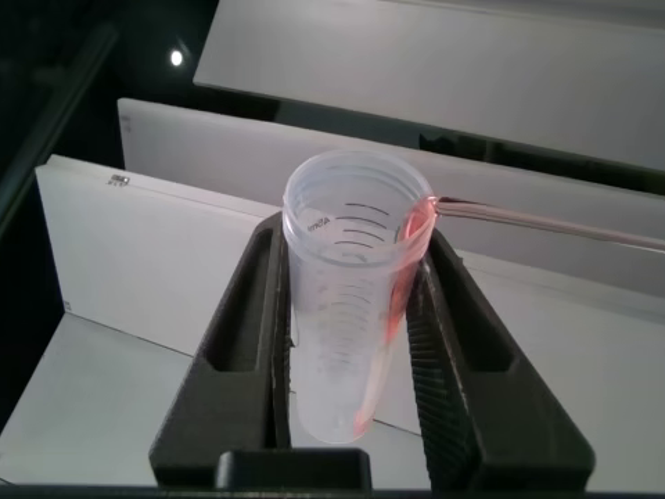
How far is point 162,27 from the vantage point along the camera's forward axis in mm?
2680

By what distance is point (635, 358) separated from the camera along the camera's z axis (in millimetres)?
746

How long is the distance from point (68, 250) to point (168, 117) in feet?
1.340

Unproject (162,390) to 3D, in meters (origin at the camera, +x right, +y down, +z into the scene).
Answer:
(-0.415, 0.344, 1.065)

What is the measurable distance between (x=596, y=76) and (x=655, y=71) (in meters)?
0.151

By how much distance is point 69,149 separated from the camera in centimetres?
263.2

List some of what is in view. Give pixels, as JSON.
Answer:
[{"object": "thin red stream", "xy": [586, 237]}]

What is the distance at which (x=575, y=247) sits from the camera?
96.8 cm

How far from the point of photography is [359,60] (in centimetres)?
144.3

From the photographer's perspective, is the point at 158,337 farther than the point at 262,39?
No

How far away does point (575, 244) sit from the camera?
38.02 inches

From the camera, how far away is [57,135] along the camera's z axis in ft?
8.294

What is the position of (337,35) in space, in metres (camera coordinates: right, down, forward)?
(0.014, -0.702, 1.464)

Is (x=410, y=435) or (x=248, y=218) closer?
(x=248, y=218)

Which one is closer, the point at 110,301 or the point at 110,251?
the point at 110,251

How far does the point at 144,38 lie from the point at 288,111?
1.800 m

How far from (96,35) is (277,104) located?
1800 mm

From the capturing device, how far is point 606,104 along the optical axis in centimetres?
133.2
